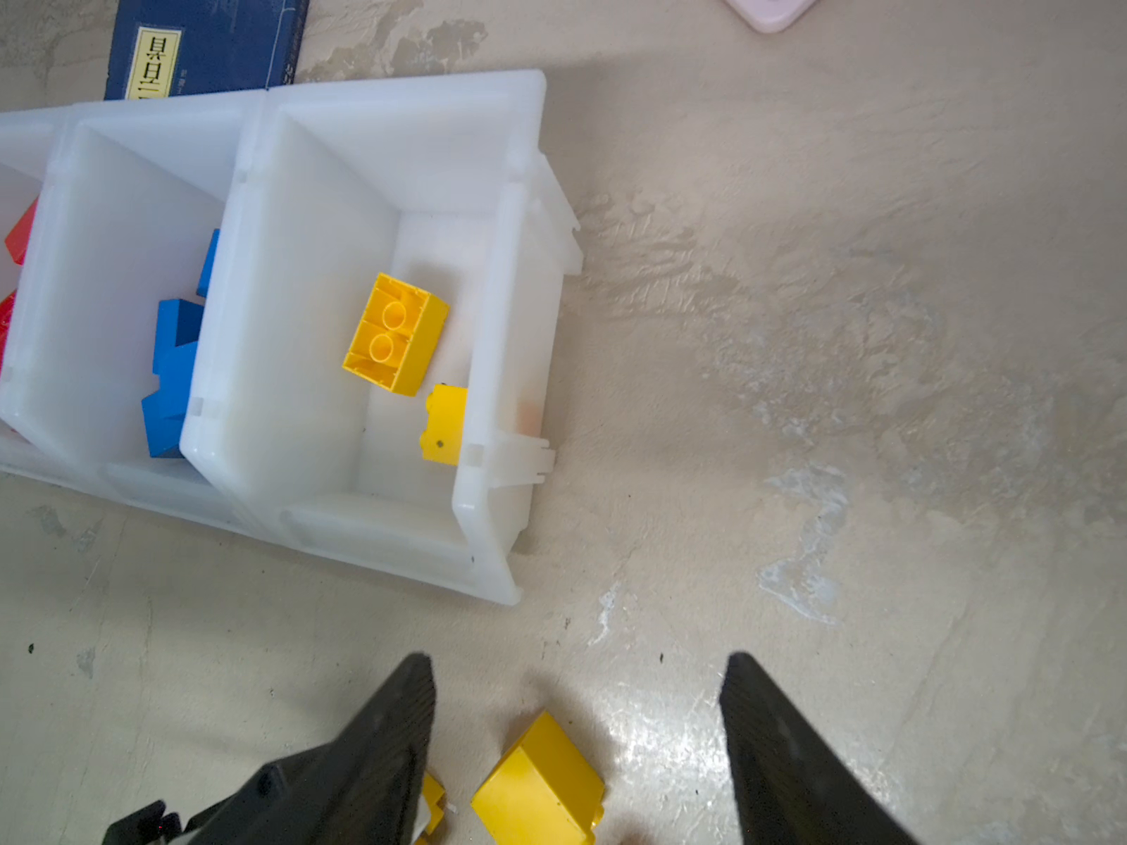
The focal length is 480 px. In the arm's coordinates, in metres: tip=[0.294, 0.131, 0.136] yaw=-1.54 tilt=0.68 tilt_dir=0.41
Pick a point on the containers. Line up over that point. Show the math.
Containers: at (495, 293)
Going straight down, the gripper lands at: (651, 583)
Gap right in the picture ≈ -0.038 m
Gap up in the picture ≈ 0.097 m
Picture right, in the arm's axes = (cos(yaw), sin(yaw)) = (cos(-1.54), sin(-1.54)) = (0.031, -1.000)
Picture up, in the arm's axes = (-sin(yaw), cos(yaw)) = (1.000, 0.031)
Move = gap right × picture right + gap up × picture up = -0.038 × (0.031, -1.000) + 0.097 × (1.000, 0.031) = (0.096, 0.041) m
Goal = tip + move = (0.294, 0.131) + (0.096, 0.041) = (0.390, 0.172) m
Distance to move = √(0.096² + 0.041²) = 0.104 m
Lined up before moving (within 0.02 m)? 0.104 ≥ 0.02, so no
